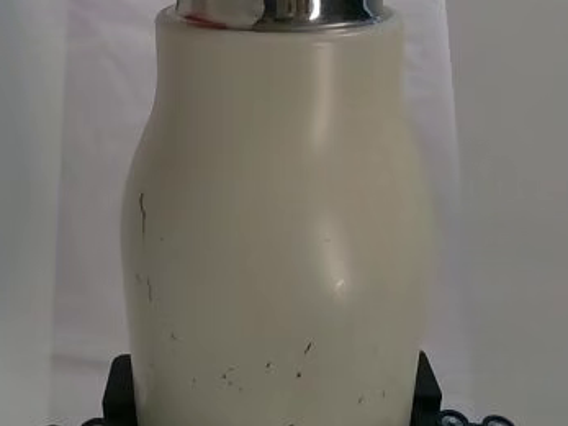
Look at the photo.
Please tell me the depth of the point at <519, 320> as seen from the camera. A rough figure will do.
75 cm

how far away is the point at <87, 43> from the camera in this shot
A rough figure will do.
52 cm

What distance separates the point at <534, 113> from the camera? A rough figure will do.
76 cm

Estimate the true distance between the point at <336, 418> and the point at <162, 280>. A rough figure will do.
5 cm

